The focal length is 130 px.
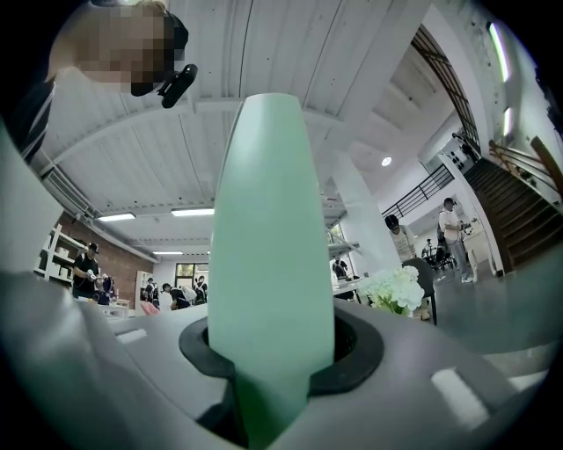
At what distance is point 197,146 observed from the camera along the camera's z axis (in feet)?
4.916

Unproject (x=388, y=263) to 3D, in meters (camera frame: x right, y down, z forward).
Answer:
(0.898, 0.307, 0.914)

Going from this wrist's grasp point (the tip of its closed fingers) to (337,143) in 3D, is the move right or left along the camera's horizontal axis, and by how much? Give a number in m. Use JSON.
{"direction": "right", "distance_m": 0.753}

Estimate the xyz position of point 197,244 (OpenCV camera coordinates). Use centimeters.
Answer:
(-288.5, 63.2, 415.3)

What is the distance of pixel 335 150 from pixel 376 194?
23.573 ft

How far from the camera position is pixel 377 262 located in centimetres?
96.5

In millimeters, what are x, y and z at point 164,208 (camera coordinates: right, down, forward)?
(-2539, -392, 2363)

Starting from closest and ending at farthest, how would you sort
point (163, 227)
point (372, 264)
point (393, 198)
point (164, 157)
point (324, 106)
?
point (372, 264), point (324, 106), point (164, 157), point (163, 227), point (393, 198)

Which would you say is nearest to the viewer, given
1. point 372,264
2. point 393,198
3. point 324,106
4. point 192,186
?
point 372,264

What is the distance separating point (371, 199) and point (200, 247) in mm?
5049

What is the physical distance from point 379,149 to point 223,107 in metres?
6.885

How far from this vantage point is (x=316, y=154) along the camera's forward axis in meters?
1.919

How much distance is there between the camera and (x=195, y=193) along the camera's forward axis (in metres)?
2.299

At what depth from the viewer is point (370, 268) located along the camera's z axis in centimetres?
102.0

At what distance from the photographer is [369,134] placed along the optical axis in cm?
424.5

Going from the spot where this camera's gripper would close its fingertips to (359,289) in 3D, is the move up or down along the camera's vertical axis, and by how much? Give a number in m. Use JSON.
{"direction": "down", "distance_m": 0.095}

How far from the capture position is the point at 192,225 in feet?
10.819

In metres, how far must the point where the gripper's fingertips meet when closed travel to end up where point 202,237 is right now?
4.746

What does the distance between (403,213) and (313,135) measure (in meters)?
6.584

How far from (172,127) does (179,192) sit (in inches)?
50.94

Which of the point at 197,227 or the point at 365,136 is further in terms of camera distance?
the point at 365,136

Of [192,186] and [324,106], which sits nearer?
[324,106]

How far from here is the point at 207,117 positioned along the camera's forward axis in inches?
47.22

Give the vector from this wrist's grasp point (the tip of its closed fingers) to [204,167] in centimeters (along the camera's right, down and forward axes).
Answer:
(-120.0, -99.1, 173.2)

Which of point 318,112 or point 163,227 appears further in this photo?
point 163,227

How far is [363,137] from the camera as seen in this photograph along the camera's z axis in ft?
14.501

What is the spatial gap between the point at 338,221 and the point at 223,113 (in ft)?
6.526
